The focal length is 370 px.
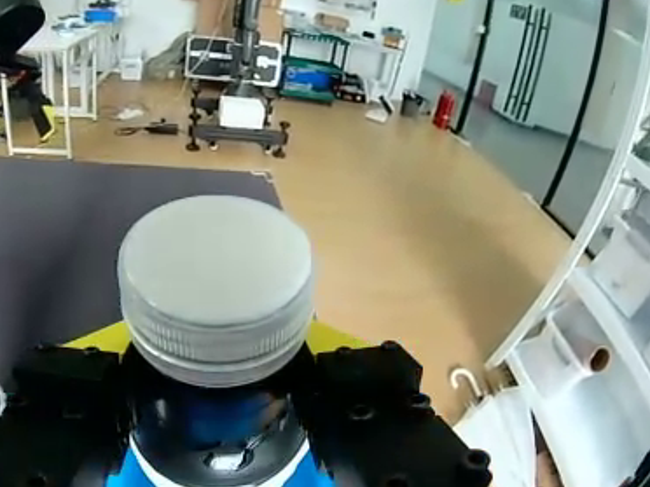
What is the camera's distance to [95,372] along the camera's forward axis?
6.7 cm

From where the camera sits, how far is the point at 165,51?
3284mm

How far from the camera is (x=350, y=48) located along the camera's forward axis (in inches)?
155.37

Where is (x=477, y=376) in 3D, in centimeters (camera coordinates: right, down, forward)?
(67.3, 57.3, 141.6)

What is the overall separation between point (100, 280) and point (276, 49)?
10.843ft

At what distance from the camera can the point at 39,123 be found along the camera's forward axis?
12.14 inches

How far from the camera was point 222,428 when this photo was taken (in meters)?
0.08

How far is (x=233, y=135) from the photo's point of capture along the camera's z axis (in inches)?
89.93

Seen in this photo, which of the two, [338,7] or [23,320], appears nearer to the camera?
[23,320]

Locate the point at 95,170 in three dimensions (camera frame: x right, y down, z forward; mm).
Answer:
(-392, -120, 539)

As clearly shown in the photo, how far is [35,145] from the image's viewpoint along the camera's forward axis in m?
1.80

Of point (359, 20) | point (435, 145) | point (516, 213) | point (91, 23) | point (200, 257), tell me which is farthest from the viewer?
point (359, 20)

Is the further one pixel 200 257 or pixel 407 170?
pixel 407 170

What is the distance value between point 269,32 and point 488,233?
8.409 ft

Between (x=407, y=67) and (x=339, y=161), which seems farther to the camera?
(x=407, y=67)

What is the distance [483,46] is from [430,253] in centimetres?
282.4

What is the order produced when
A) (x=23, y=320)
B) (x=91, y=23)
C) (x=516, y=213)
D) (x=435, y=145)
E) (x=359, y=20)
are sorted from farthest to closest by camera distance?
(x=359, y=20), (x=435, y=145), (x=516, y=213), (x=91, y=23), (x=23, y=320)

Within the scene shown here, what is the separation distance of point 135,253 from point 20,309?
1.229 ft

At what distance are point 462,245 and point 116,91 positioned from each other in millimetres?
3147

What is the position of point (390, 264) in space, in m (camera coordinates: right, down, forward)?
(0.338, 0.112, 1.884)

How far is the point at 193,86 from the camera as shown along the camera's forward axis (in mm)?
3215

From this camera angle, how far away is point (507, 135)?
11.059ft

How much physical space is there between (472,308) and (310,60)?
3.14 metres
